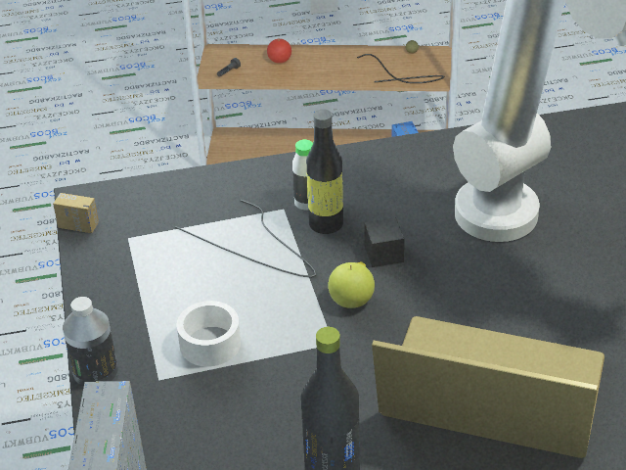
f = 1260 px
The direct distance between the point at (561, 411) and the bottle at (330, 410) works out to 0.33 m.
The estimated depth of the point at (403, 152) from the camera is 2.34 m.
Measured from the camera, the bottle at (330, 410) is 1.62 m away.
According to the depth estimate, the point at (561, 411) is 1.70 m from the camera.
